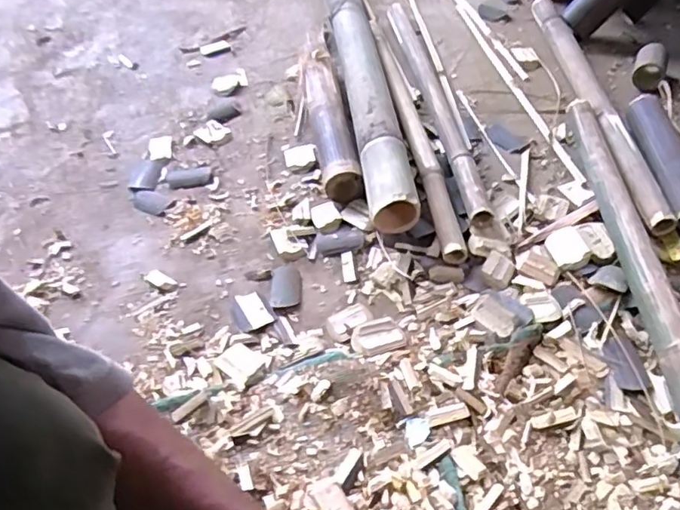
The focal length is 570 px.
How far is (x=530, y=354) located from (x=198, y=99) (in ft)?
2.442

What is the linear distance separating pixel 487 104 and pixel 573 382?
0.547 m

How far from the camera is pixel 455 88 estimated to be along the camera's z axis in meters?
1.044

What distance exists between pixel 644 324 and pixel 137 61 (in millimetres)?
1021

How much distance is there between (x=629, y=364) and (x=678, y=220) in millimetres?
237

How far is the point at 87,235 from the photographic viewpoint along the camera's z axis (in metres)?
0.860

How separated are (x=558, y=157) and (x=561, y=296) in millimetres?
282

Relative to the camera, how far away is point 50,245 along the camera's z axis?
2.784ft

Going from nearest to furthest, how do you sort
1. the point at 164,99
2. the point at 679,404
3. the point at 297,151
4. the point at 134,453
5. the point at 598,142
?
the point at 134,453 < the point at 679,404 < the point at 598,142 < the point at 297,151 < the point at 164,99

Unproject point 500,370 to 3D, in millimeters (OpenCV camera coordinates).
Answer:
(189, 136, 662)

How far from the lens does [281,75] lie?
43.69 inches

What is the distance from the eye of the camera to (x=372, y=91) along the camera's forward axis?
36.53 inches

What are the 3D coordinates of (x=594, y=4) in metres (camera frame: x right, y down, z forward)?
(0.476, -0.466, 1.062)

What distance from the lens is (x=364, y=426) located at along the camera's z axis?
2.087 ft

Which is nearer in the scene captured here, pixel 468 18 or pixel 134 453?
pixel 134 453

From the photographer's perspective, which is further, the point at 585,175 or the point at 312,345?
the point at 585,175

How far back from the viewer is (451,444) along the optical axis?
24.12 inches

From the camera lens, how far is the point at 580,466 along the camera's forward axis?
0.591 meters

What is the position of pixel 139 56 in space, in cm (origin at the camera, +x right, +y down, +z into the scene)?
(-39.9, -39.5, 117.8)

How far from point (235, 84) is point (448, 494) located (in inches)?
32.61

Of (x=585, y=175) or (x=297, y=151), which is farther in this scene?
(x=297, y=151)

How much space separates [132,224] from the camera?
34.36 inches

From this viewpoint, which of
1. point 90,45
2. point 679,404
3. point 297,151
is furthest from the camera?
point 90,45
